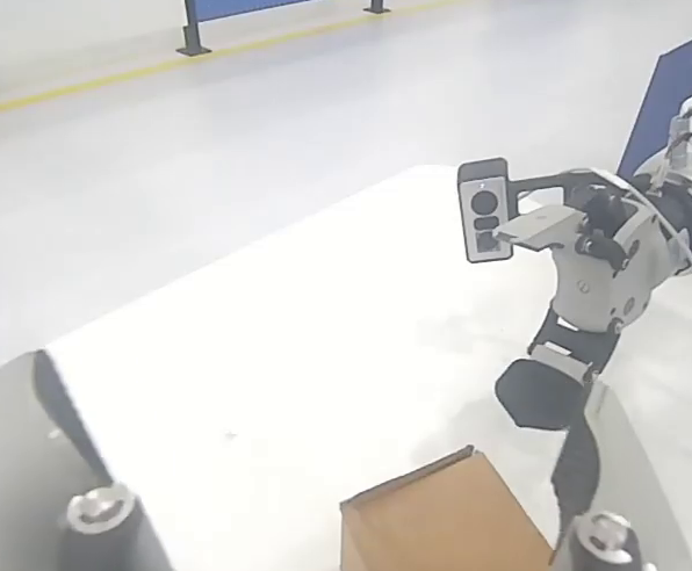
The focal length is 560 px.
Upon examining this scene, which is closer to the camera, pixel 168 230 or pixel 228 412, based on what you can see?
pixel 228 412

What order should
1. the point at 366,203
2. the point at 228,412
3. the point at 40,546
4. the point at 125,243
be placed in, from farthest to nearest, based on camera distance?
the point at 125,243 → the point at 366,203 → the point at 228,412 → the point at 40,546

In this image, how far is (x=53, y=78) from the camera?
2924mm

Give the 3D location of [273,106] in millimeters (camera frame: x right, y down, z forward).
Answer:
(-342, -837, 2800)

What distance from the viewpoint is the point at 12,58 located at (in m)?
2.76

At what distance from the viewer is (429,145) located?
2.50m

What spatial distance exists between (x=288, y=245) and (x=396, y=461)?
0.941 feet

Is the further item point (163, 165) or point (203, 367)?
point (163, 165)

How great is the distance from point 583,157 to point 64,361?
248.5 cm

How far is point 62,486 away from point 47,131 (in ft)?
9.29

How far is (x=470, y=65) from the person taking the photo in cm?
333.5

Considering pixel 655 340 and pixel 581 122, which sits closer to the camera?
pixel 655 340

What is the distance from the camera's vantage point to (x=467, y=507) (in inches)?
10.41

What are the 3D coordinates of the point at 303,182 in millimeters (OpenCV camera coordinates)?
(-161, -385, 2220)

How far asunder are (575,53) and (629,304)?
375.6 cm

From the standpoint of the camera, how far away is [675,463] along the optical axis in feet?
1.24

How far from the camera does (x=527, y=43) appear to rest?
3.68 metres

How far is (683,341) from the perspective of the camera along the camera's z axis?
1.591 feet

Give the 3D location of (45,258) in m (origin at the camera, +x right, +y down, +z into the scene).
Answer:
(-0.958, -0.087, 1.812)

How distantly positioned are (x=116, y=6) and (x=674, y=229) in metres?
3.22

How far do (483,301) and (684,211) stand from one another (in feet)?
0.69

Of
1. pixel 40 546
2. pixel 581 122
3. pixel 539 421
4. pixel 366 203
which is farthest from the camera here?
pixel 581 122

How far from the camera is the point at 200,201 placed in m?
2.10
